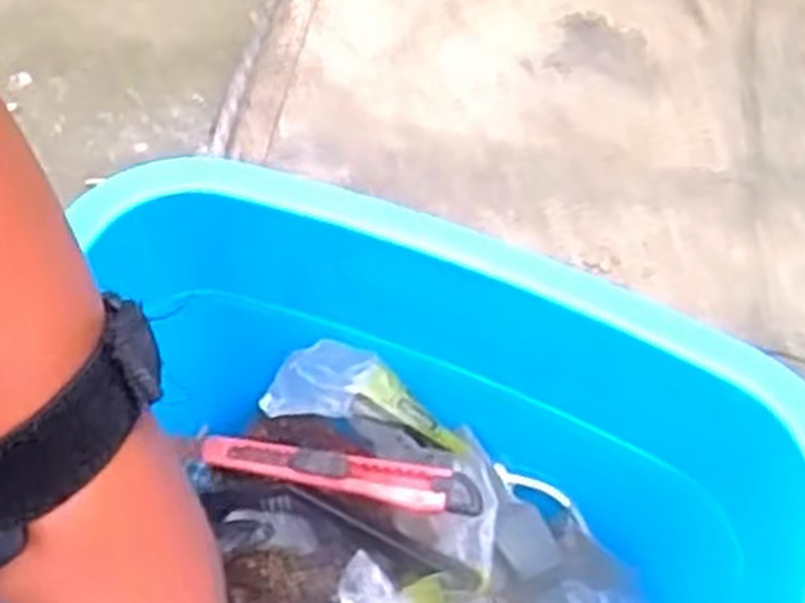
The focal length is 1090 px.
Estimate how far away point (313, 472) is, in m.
0.427
